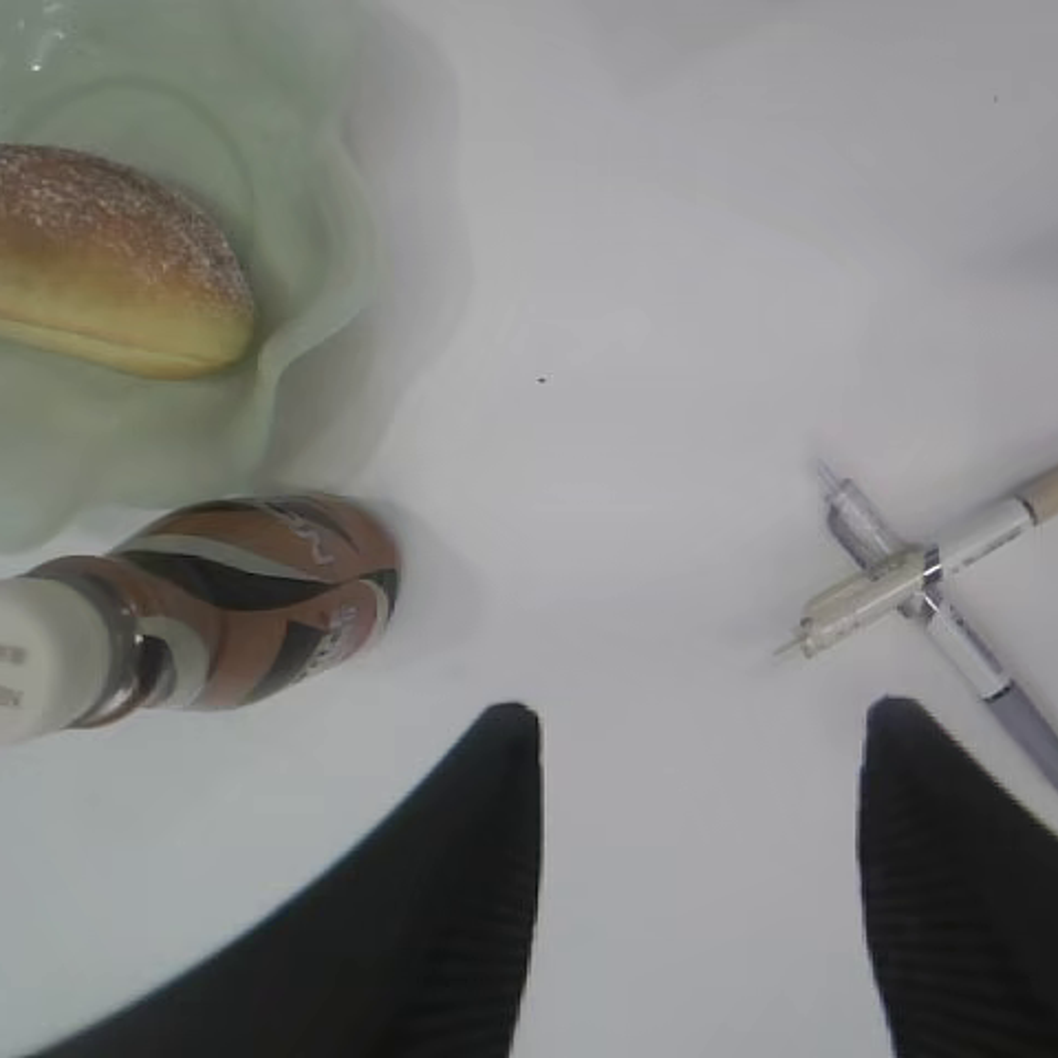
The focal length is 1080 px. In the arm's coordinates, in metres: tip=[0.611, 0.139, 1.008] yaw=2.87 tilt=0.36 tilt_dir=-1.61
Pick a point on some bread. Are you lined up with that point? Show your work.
Bread: pixel (95, 265)
Spot straight below the gripper: (749, 577)
Error right in the picture ~ -0.187 m
Error up in the picture ~ 0.092 m
Picture right, in the arm's axes = (cos(yaw), sin(yaw)) = (cos(2.87), sin(2.87)) = (-0.963, 0.268)
Picture up, in the arm's axes = (-sin(yaw), cos(yaw)) = (-0.268, -0.963)
Move = error right * picture right + error up * picture up = -0.187 * (-0.963, 0.268) + 0.092 * (-0.268, -0.963) = (0.155, -0.139) m
New position = tip + move = (0.611, 0.139) + (0.155, -0.139) = (0.766, 0.000) m
Distance to move = sqrt(0.155**2 + (-0.139)**2) = 0.208 m
Lined up (within 0.02 m)? 0.208 >= 0.02, so no
